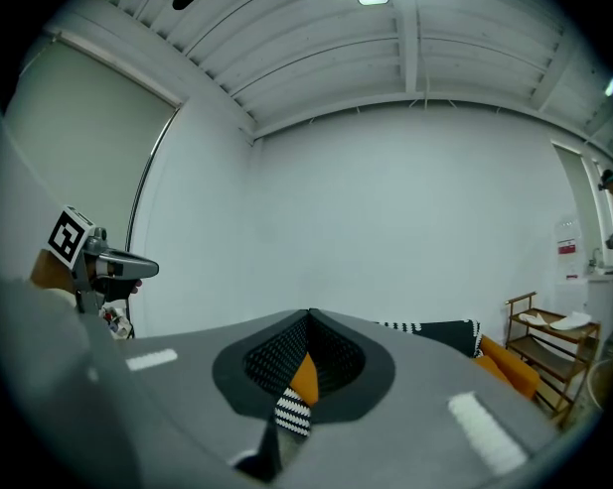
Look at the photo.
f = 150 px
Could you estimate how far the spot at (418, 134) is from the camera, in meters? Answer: The depth is 0.980 meters.
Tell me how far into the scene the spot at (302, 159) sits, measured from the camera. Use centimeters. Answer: Maybe 146.3 centimeters.
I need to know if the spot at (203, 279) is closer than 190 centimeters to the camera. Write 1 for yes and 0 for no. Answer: 1
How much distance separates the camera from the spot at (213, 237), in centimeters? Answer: Looks like 131.4 centimeters.
